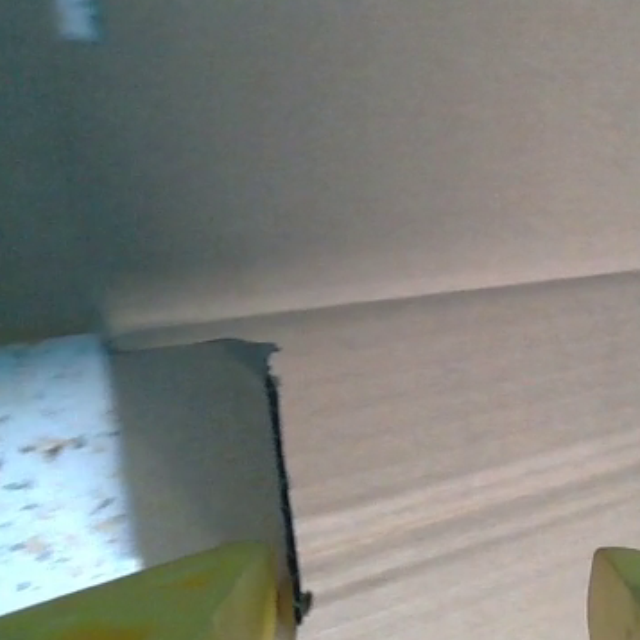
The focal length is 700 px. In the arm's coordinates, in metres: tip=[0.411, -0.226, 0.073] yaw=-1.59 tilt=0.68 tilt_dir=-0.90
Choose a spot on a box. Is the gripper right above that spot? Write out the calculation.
Box: pixel (565, 257)
Where the gripper would land: (279, 477)
Gap right in the image ≈ 0.075 m
Gap up in the image ≈ 0.046 m
Image right, in the arm's axes = (cos(yaw), sin(yaw)) = (cos(-1.59), sin(-1.59)) = (-0.019, -1.000)
Image up, in the arm's axes = (-sin(yaw), cos(yaw)) = (1.000, -0.019)
Move = gap right × image right + gap up × image up = 0.075 × (-0.019, -1.000) + 0.046 × (1.000, -0.019) = (0.045, -0.076) m
New position = tip + move = (0.411, -0.226) + (0.045, -0.076) = (0.456, -0.302) m
Length of the move = √(0.045² + (-0.076)²) = 0.088 m
Lined up (within 0.02 m)? 0.088 ≥ 0.02, so no
